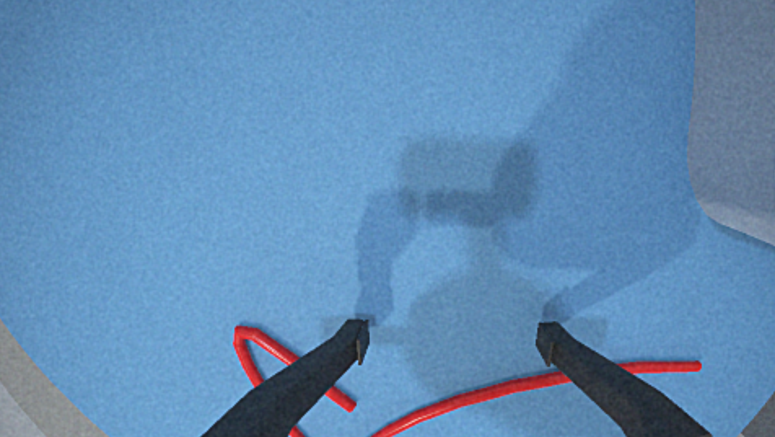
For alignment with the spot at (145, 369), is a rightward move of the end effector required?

no

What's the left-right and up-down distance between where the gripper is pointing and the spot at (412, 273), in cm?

left: 1.8, then up: 2.5

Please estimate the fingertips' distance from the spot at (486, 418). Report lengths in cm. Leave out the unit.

6.3

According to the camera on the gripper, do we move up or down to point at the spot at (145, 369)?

down

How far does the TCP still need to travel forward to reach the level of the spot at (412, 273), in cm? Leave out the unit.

0.6

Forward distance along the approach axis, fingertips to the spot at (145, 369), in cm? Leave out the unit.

0.9

